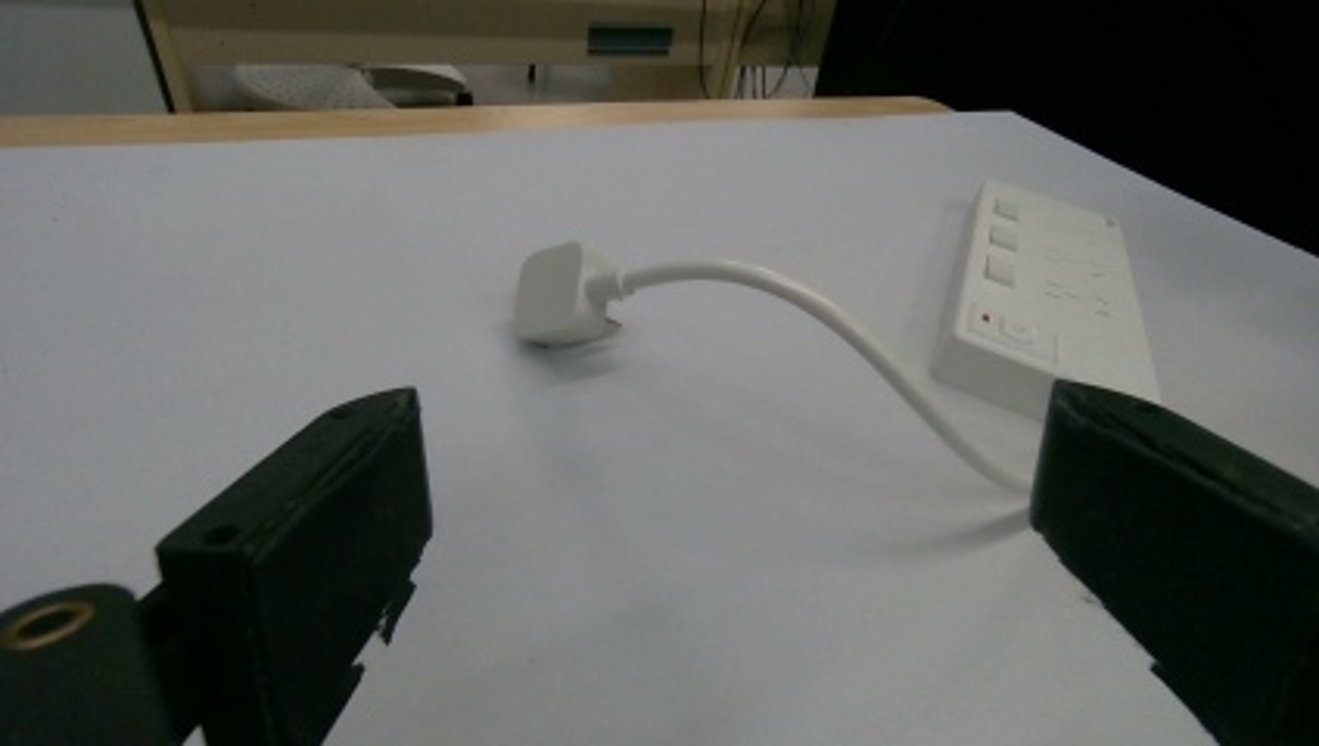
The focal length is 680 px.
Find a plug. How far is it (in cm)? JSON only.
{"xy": [570, 287], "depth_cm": 24.8}
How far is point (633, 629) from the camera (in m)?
0.186
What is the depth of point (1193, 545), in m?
0.066
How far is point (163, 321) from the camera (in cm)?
24.9
